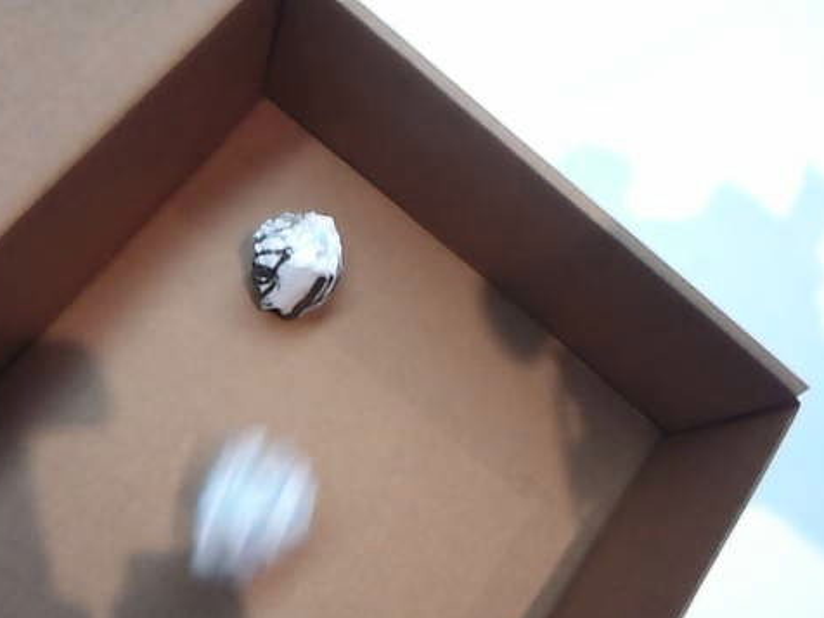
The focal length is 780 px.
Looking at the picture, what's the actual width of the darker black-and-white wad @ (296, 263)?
2.8 cm
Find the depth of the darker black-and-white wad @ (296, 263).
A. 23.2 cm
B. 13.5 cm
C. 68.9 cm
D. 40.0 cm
A
